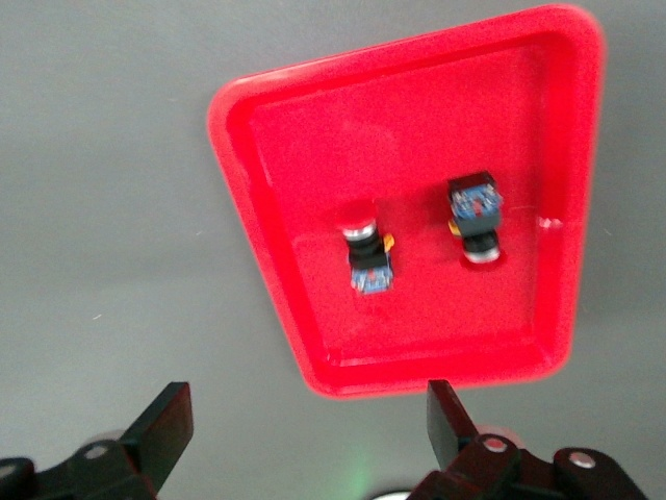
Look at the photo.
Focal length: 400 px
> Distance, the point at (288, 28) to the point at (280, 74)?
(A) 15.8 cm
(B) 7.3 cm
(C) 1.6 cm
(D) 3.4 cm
(D) 3.4 cm
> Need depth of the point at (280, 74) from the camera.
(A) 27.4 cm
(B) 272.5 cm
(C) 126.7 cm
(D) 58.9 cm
(A) 27.4 cm
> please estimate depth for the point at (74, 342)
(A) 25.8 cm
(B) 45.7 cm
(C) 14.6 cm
(B) 45.7 cm
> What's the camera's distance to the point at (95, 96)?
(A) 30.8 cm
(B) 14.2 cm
(A) 30.8 cm
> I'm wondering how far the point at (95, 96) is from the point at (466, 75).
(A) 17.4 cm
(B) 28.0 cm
(B) 28.0 cm
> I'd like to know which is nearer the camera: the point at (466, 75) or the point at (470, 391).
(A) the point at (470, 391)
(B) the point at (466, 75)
(B) the point at (466, 75)
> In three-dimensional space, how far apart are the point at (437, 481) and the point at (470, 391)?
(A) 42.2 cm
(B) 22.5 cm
(A) 42.2 cm
